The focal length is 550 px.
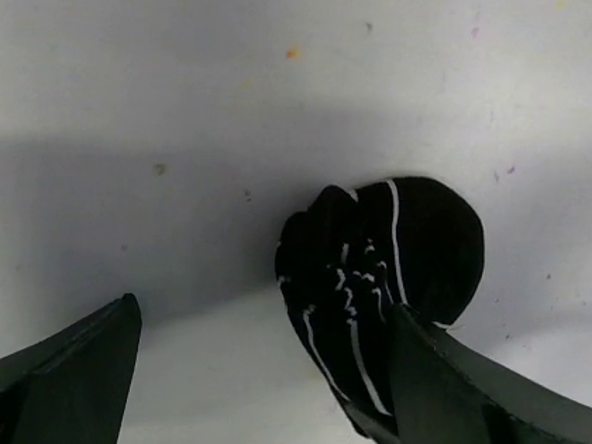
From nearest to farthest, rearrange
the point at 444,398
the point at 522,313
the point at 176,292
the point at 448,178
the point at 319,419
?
the point at 444,398
the point at 176,292
the point at 448,178
the point at 319,419
the point at 522,313

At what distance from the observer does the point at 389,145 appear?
16.5cm

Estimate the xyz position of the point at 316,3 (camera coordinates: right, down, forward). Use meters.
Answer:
(0.005, -0.053, 0.136)

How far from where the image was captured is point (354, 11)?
0.463ft

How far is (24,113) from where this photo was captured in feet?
0.384

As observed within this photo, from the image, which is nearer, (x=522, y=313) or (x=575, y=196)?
(x=575, y=196)

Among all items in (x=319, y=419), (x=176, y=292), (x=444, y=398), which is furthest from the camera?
(x=319, y=419)

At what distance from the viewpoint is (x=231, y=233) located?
15.5 centimetres

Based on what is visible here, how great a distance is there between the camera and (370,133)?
160 mm

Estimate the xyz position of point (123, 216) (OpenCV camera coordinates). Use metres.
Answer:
(-0.043, -0.001, 0.138)

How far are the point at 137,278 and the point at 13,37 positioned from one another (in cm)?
6.6

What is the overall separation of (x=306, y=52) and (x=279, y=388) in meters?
0.115

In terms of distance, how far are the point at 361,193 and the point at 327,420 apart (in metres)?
0.099

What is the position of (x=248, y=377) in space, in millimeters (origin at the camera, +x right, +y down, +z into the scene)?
(-16, 52, 183)

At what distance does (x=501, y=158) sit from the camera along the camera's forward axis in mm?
189

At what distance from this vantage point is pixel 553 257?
0.754ft

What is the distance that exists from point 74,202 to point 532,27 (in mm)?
140

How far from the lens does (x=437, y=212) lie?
17.7 cm

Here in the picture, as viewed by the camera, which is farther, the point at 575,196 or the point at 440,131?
the point at 575,196

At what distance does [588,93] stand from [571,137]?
0.052 ft

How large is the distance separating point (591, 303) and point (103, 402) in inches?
9.13

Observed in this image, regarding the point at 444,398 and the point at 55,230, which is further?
the point at 55,230

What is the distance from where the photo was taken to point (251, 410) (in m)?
0.192
